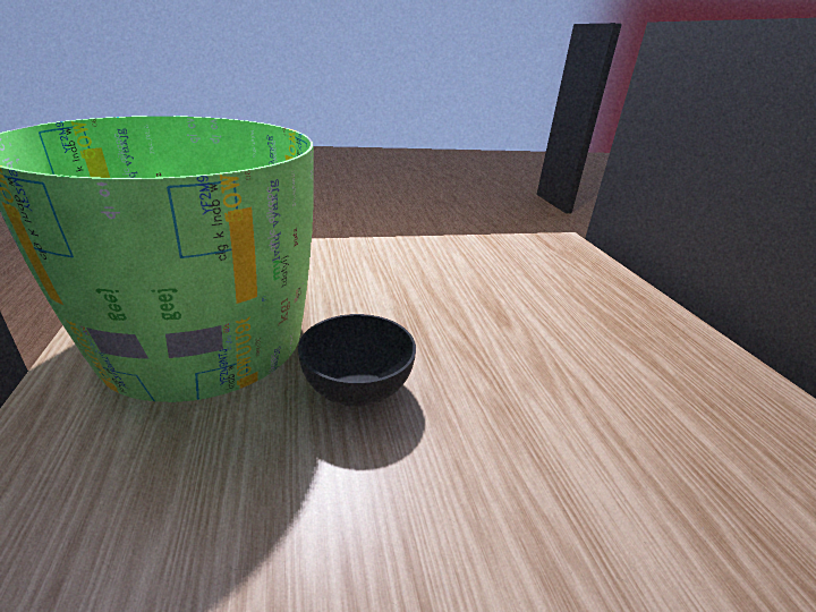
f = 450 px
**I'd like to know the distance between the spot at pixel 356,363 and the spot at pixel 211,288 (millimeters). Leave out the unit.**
166

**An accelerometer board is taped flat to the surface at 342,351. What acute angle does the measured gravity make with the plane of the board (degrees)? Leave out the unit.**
39

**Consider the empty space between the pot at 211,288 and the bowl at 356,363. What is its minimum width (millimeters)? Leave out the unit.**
23

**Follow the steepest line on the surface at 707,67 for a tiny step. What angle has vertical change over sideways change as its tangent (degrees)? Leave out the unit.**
90

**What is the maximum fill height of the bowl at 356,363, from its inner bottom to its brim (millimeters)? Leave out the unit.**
49

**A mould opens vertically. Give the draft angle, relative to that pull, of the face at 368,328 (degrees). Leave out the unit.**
10

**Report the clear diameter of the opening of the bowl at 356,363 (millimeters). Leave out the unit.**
102

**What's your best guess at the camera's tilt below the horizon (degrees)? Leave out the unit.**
31

